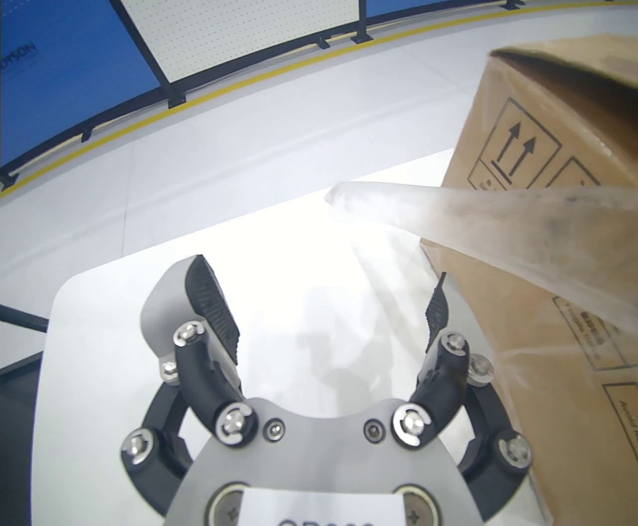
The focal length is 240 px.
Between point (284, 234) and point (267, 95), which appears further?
point (267, 95)

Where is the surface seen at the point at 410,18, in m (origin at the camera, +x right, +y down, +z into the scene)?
(0.705, -2.015, 1.804)

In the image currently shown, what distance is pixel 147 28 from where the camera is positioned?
1279 mm

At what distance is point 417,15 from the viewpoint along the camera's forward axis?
1.769 meters

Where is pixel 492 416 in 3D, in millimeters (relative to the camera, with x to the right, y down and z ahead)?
(52, 47, 70)

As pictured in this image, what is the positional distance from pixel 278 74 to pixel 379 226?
1953 millimetres

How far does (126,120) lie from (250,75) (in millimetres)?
955

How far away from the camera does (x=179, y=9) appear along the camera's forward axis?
1272 millimetres

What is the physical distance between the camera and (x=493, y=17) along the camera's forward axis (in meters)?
1.803

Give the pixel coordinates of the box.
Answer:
[544, 164]

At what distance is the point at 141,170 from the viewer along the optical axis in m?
1.337

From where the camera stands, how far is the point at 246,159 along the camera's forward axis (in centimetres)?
127.2

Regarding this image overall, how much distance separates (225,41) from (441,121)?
1.510m

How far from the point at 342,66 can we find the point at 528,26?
68.21 inches

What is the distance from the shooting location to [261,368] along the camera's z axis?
209 millimetres

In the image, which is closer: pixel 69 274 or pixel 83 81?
pixel 69 274

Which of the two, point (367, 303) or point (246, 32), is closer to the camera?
point (367, 303)

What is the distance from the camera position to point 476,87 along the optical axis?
4.430 feet
